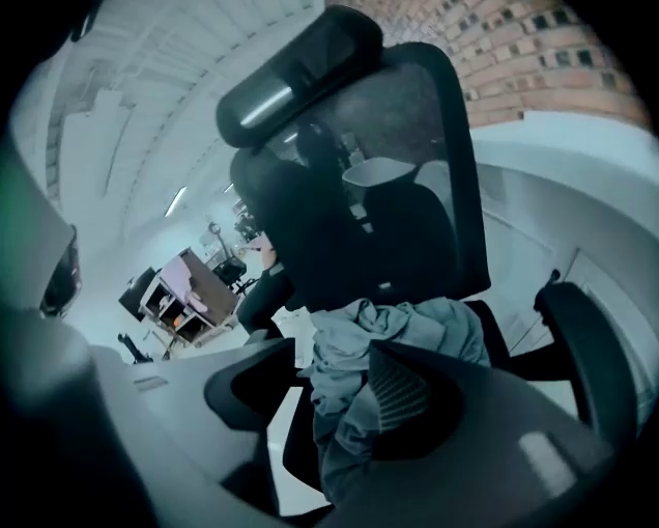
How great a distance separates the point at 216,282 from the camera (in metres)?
1.70

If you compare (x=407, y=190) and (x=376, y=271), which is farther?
(x=376, y=271)

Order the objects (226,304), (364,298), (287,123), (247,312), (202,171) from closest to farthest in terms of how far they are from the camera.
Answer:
1. (287,123)
2. (364,298)
3. (247,312)
4. (226,304)
5. (202,171)

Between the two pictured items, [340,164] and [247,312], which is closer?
[340,164]

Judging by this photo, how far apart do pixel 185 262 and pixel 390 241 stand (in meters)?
2.01

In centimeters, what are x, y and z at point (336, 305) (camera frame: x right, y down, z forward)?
(1.9, 11.8, 43.4)

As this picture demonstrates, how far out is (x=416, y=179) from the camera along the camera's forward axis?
239mm

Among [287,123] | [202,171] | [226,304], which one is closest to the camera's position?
[287,123]

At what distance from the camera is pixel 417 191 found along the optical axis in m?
0.25

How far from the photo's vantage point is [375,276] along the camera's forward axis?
0.36 meters

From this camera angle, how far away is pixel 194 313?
1452 millimetres

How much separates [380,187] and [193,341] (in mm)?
2936

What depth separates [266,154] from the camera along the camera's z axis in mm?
282

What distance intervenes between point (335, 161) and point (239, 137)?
0.716 feet

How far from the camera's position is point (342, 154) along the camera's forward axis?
0.822 feet

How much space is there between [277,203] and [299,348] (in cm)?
114.3

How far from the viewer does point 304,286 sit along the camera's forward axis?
1.397ft

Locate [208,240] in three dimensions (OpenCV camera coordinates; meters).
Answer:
(-4.087, -0.813, 4.487)

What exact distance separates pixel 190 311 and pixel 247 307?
170.2cm

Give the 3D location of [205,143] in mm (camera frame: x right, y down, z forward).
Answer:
(-2779, -2705, 2422)

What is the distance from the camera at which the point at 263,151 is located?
28.1 centimetres

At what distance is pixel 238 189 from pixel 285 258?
21.5 cm

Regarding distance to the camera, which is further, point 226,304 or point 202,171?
point 202,171
